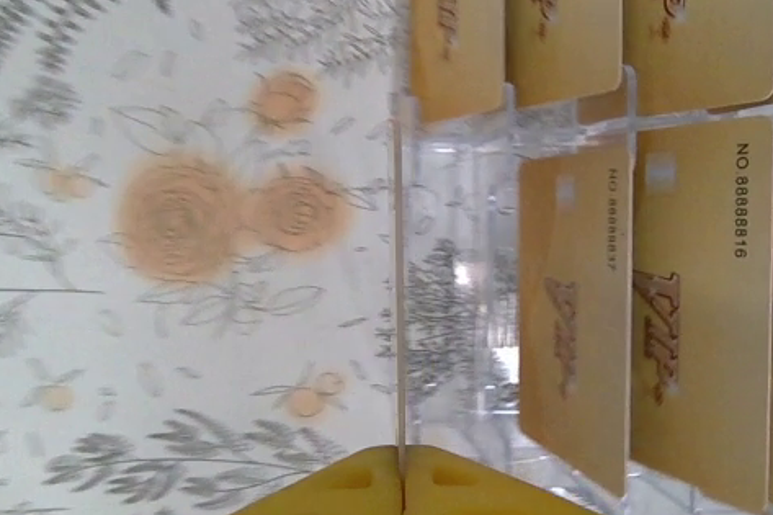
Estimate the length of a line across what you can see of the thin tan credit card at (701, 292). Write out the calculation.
Actual size ~ 8.3 cm
Endpoints: (698, 487), (705, 125)
Size in the image = sqrt((705 - 698)**2 + (487 - 125)**2) = 362 px
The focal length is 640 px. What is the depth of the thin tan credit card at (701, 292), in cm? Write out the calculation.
Distance from the camera = focal length * actual size / size in the image = 640 * 8.3 / 362 = 14.7 cm
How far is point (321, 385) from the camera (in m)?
0.228
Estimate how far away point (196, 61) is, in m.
0.223
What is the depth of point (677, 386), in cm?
15.2
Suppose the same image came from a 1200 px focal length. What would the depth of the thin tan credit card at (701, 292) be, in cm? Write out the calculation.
Distance from the camera = focal length * actual size / size in the image = 1200 * 8.3 / 362 = 27.5 cm
